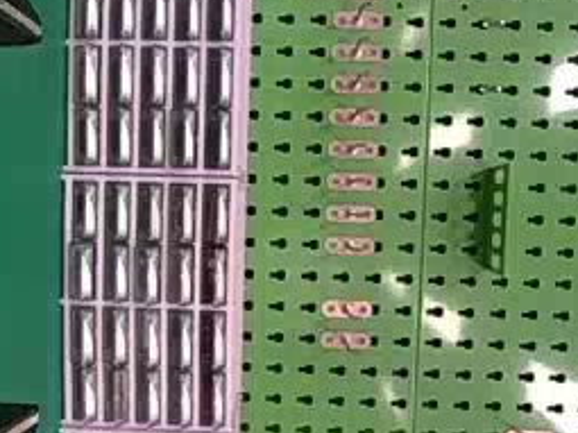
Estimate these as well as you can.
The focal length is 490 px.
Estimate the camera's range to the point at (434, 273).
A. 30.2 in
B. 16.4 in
A

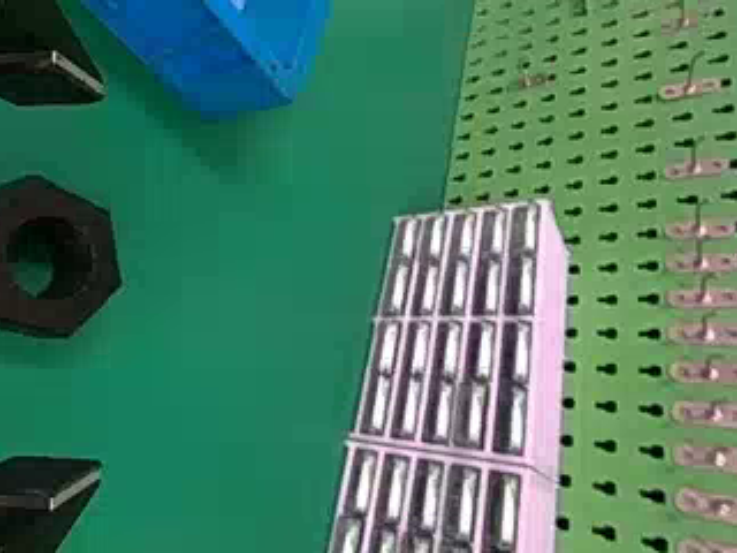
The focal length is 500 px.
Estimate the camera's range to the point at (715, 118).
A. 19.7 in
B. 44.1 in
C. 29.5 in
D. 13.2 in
C

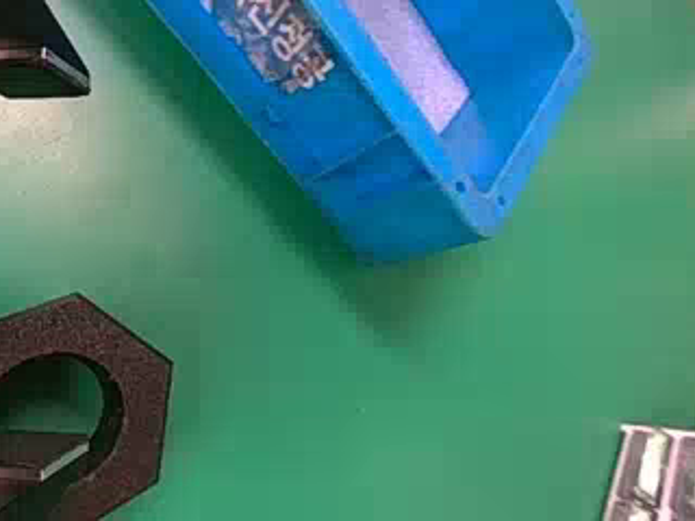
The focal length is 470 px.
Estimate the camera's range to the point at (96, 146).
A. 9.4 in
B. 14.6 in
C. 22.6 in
A

